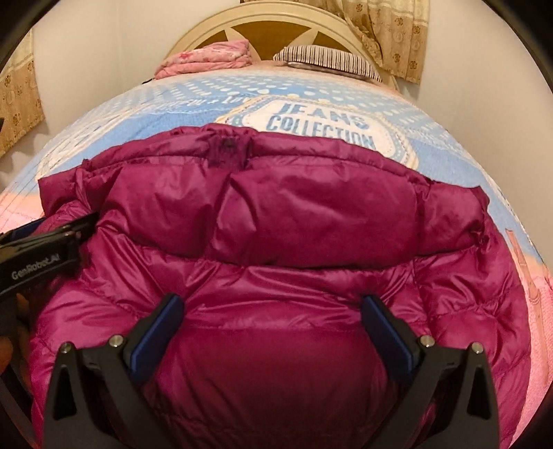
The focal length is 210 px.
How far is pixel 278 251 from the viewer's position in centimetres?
10.5

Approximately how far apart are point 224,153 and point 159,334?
10.3 cm

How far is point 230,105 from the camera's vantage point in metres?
0.350

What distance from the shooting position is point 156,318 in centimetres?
7.7

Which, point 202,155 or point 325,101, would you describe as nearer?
point 202,155

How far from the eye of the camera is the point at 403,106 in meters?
0.547

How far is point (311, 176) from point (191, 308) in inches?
3.62

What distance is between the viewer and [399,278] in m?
0.107

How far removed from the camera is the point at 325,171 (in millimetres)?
102

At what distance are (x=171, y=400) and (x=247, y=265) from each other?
80mm

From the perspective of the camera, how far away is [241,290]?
101mm

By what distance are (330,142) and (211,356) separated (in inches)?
5.22

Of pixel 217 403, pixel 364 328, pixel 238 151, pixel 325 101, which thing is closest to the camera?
pixel 217 403

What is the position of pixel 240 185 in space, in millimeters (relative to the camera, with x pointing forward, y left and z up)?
(105, 15, 25)

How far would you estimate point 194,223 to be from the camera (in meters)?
0.105

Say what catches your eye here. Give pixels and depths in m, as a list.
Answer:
- magenta puffer jacket (276,241): 0.104 m

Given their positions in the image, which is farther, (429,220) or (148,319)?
(429,220)

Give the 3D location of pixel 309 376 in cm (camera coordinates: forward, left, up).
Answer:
(7.8, -1.8, -6.4)
